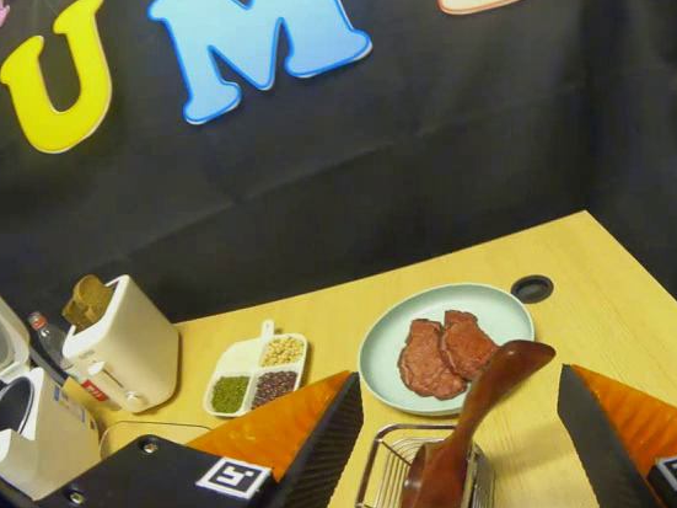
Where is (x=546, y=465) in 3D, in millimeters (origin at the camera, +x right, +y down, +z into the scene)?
(156, 214, 260)

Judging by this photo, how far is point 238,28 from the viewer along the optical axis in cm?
57.2

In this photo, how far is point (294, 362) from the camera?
51.9 cm

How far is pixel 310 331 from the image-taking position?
1.919ft

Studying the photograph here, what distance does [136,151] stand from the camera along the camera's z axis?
26.70 inches

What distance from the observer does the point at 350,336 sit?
0.539 metres

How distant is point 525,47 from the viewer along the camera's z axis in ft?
1.702

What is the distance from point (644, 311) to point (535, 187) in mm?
374

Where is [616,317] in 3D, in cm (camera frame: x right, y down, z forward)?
(29.6, 9.0, 35.2)

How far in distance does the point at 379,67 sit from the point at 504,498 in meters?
0.678

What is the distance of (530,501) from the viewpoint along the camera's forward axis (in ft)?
0.780

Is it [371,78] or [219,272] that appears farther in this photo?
[219,272]

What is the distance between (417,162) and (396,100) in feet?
0.422

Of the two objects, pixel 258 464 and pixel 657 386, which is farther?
pixel 657 386

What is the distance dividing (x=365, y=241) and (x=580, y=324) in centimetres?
43.8

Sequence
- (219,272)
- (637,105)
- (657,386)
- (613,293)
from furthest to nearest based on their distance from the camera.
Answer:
(219,272) → (637,105) → (613,293) → (657,386)

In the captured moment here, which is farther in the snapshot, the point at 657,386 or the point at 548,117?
the point at 548,117

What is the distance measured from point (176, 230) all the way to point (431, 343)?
1.837 ft

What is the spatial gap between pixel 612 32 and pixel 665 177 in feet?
1.072

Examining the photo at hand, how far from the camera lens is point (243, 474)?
80mm

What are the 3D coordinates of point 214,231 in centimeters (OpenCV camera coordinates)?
(-24.6, -4.2, 74.8)

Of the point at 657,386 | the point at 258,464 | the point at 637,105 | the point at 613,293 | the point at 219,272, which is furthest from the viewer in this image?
the point at 219,272

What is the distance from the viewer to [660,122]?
19.08 inches
